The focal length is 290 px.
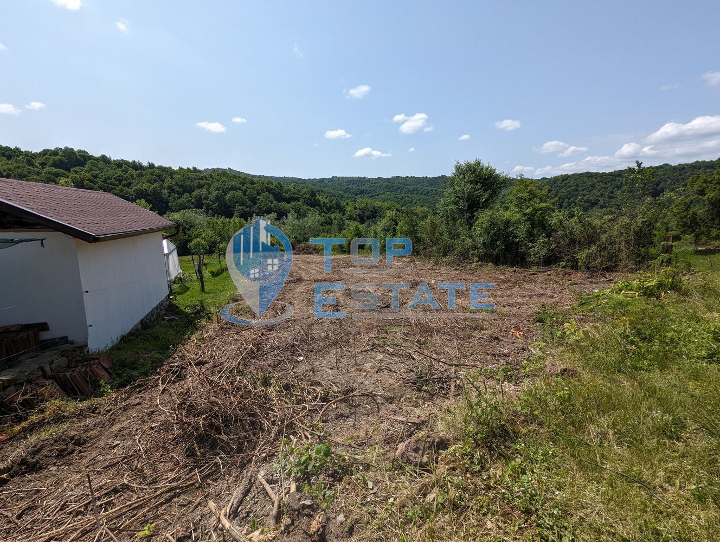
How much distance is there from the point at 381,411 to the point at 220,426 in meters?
1.70

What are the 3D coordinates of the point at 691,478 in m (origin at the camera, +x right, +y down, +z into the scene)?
(2.37, 1.48, 2.10)

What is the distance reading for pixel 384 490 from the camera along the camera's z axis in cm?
233

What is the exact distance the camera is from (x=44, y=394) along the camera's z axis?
3.51 m

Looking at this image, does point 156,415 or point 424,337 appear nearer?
point 156,415

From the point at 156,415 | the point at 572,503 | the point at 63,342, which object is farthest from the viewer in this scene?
the point at 63,342

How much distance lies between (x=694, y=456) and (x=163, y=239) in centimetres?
1116

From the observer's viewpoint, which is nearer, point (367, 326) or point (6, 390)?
point (6, 390)

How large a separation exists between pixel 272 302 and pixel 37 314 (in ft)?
13.9

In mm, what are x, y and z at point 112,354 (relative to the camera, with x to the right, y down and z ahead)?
(-4130, 1398, 4906)

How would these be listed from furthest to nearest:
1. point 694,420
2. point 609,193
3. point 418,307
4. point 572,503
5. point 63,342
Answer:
point 609,193, point 418,307, point 63,342, point 694,420, point 572,503

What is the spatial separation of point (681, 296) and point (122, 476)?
8963 millimetres

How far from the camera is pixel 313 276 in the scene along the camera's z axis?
11172 mm

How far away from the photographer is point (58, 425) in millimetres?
3188

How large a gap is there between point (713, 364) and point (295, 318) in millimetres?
6342

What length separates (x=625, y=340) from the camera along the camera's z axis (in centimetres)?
418

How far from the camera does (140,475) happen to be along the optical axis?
2547mm

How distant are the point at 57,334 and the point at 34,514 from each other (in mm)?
3857

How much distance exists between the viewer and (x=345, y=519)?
2123 mm

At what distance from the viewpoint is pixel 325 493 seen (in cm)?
233

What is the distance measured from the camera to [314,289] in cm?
912

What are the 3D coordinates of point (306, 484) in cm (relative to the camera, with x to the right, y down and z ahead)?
(-42, 170, 234)

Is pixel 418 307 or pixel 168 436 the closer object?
pixel 168 436
